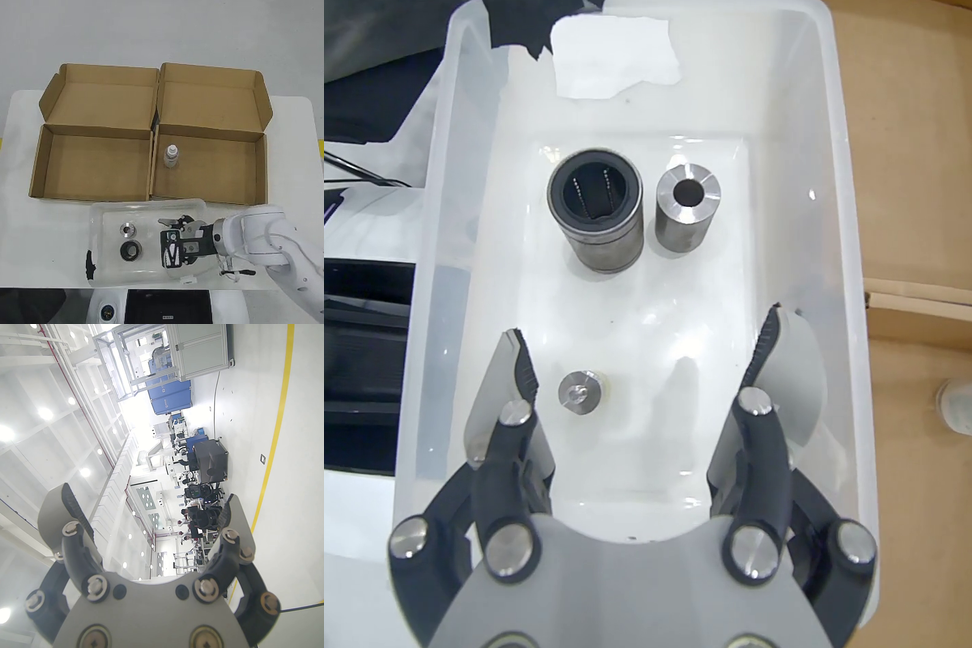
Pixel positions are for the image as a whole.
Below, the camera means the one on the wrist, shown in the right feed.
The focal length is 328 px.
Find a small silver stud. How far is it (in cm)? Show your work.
Location: (580, 391)
Opposite edges: (558, 393), (604, 393)
Size in pixels = 604 - 558 = 46 px
Physical size ≈ 2.7 cm
Depth = focal length × physical size / size in pixels = 328 × 2.7 / 46 = 19.3 cm
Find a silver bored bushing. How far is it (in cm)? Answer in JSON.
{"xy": [688, 207], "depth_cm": 19.2}
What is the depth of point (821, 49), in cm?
15.5
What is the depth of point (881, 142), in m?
0.248
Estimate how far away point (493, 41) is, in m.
0.177
